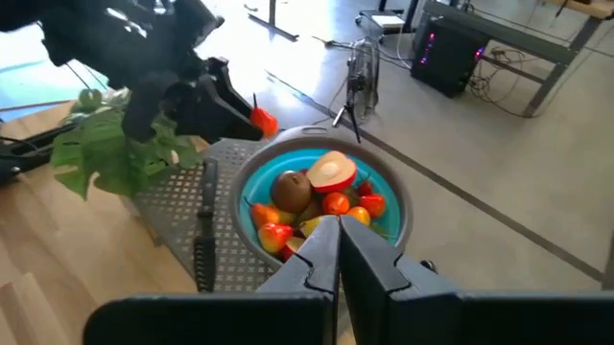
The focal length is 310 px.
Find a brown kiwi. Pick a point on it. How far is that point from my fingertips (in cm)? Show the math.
Where the fingertips would meet: at (342, 224), depth ≈ 10.9 cm
Brown kiwi: at (291, 190), depth ≈ 35.1 cm
Forward = object depth - fingertip depth = 35.1 - 10.9 = 24.2 cm
Right of the fingertips ≈ -3.5 cm
Down from the fingertips ≈ 0.2 cm
Total distance = √(forward² + right² + down²) = √(24.2² + (-3.5)² + 0.2²) = 24.5 cm
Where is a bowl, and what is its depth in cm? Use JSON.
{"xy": [303, 143], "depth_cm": 40.5}
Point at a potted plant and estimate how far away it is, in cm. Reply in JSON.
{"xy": [97, 154], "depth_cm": 37.6}
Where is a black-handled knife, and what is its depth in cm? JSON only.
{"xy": [205, 239], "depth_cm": 36.9}
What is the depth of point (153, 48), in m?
0.271
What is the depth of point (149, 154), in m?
0.393
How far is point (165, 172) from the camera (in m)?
0.437
